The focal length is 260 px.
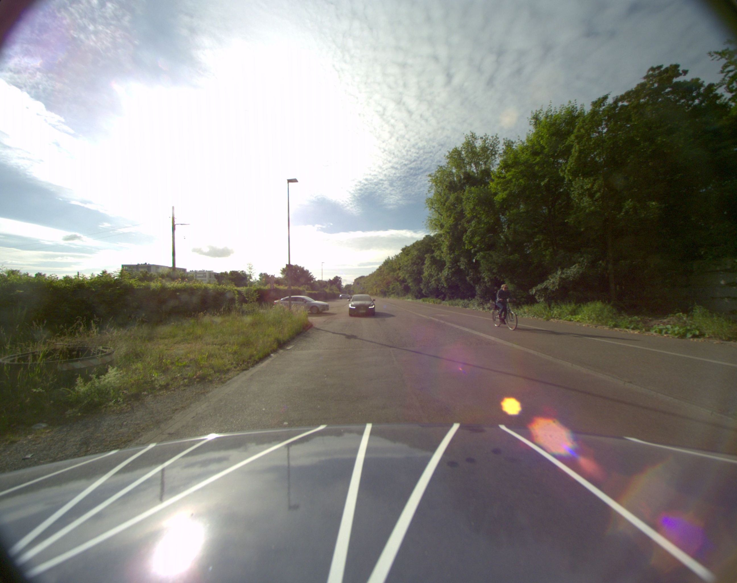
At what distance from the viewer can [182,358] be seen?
20.1 ft

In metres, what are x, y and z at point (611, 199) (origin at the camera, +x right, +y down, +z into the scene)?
(11.87, -4.64, 12.74)

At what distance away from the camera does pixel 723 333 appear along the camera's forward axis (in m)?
5.95

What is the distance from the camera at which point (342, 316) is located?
61.9 feet

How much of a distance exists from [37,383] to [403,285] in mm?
55037

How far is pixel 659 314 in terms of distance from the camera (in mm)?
7612

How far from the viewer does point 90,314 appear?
29.2 ft

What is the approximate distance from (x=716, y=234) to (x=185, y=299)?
2543cm

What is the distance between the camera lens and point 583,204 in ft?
42.2

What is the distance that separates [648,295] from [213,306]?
24198 mm

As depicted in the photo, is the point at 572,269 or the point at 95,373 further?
the point at 572,269

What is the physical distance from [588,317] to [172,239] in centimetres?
2523

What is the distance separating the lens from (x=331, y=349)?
7.91 meters

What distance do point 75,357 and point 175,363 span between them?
62.2 inches

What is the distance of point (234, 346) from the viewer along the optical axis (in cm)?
733

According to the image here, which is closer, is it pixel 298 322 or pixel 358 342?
pixel 358 342

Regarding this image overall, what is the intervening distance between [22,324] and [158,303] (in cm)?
495

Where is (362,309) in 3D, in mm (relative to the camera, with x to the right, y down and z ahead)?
(-509, 1030, 17688)

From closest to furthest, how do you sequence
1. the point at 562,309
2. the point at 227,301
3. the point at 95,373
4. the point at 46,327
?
the point at 95,373, the point at 46,327, the point at 562,309, the point at 227,301

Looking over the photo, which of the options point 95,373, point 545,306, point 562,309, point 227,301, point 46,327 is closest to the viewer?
point 95,373

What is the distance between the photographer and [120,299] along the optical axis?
395 inches

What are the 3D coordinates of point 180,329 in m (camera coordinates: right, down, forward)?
(-7.45, 1.37, 10.21)

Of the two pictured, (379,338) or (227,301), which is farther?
(227,301)
